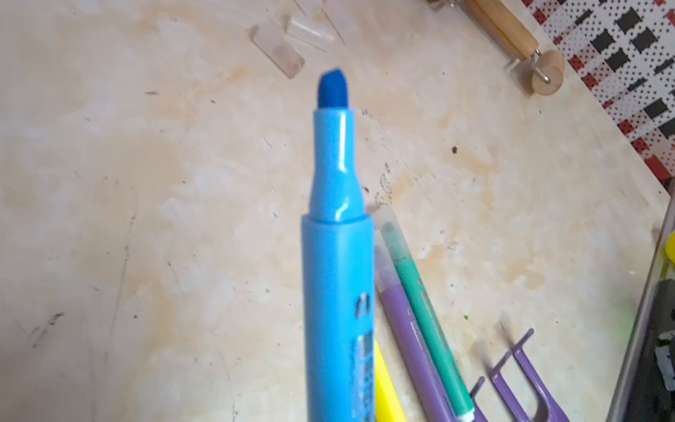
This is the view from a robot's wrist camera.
Say which is nearer to the lens: pixel [636, 110] or pixel [277, 74]. pixel [277, 74]
What depth would a depth sensor at the camera report for pixel [276, 79]? Give it in cm. No need to be exact. 29
is pixel [115, 262] more distant from the lens than pixel [386, 314] No.
Please give distance of pixel [636, 110] from pixel [276, 79]. Give it in cm. No need to be exact. 52
Let me know the depth of pixel [648, 400]. Give it in cm. No need to be exact. 32
Looking at this photo, what's the depth of pixel [425, 184]? Give it in cm. No need to be exact. 31
